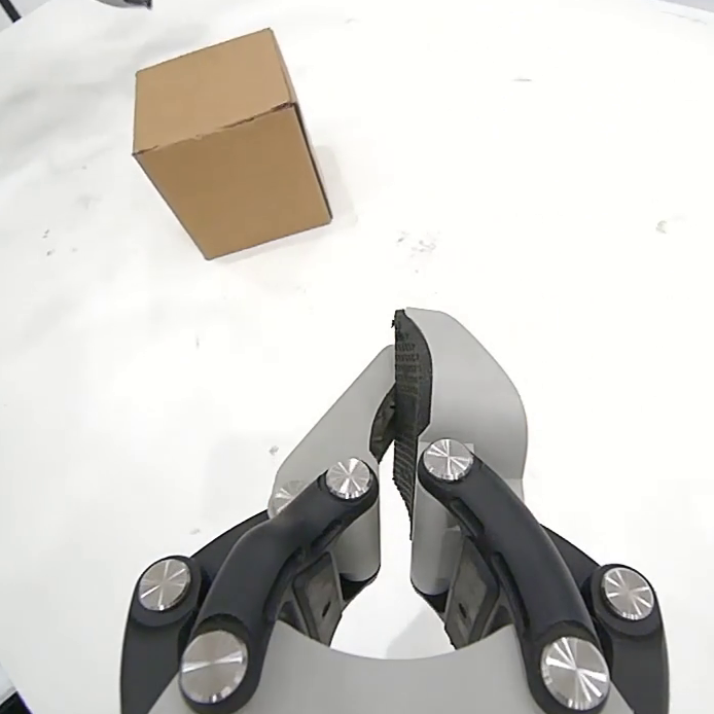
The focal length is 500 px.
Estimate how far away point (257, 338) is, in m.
0.27
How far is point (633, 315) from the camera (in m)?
0.24
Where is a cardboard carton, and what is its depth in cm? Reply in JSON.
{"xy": [221, 144], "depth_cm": 24.4}
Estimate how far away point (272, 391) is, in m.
0.25
